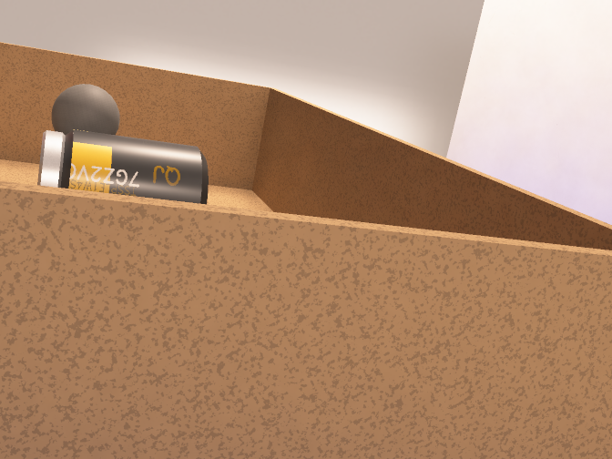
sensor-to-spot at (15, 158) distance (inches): 29.4
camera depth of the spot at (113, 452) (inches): 8.6
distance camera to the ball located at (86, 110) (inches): 20.9
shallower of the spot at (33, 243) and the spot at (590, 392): spot at (33, 243)
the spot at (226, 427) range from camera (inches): 9.0
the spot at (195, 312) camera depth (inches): 8.5
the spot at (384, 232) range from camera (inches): 8.9
